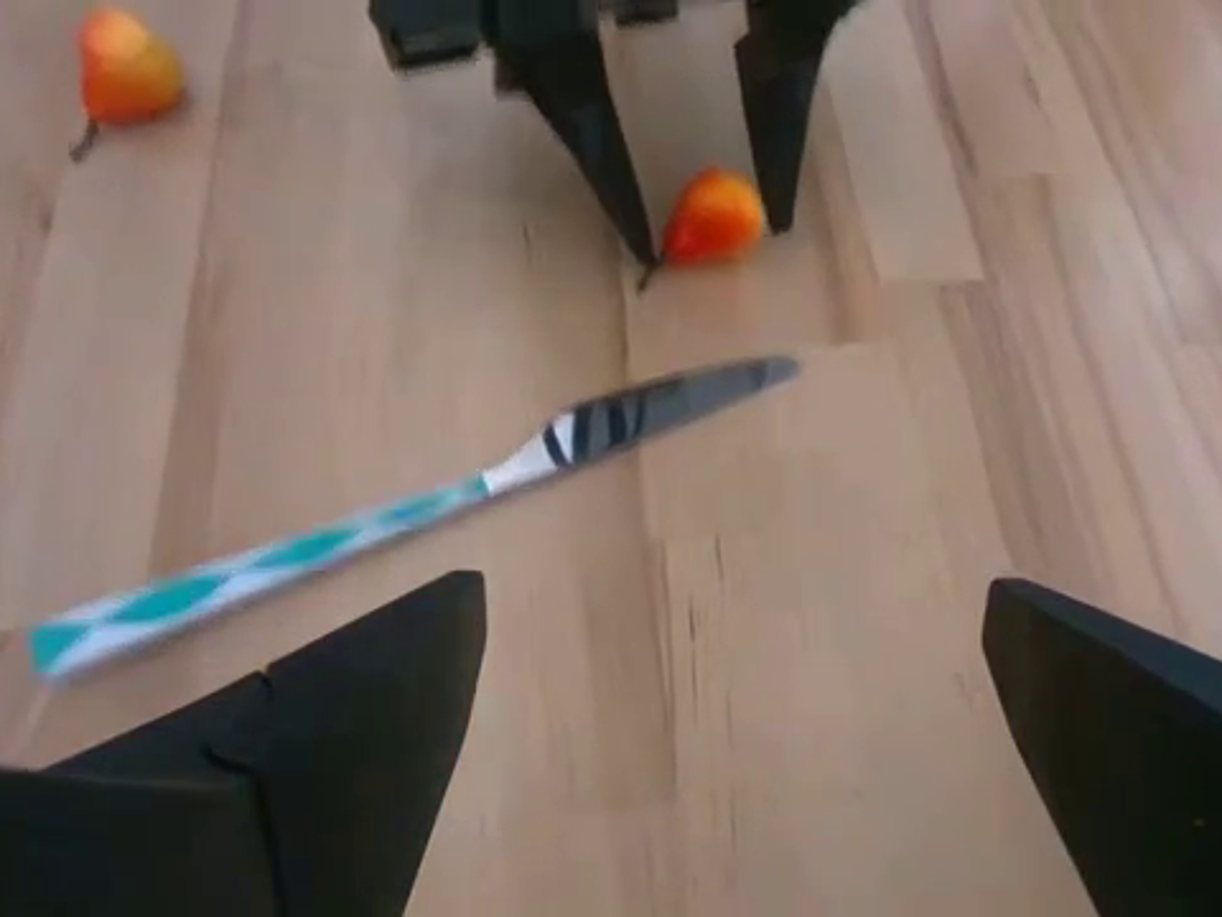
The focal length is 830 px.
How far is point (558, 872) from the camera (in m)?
0.209
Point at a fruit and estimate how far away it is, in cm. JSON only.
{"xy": [133, 85], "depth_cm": 27.5}
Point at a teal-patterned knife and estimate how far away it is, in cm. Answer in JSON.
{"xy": [614, 421], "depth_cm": 26.1}
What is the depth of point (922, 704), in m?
0.237
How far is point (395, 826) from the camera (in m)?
0.081
